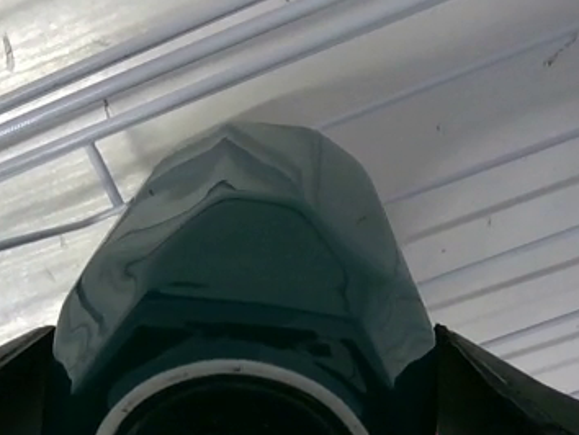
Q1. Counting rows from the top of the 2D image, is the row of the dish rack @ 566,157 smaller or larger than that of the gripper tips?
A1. Smaller

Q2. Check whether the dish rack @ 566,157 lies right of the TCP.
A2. Yes

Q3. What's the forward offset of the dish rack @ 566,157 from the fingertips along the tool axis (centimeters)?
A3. 8.7 cm

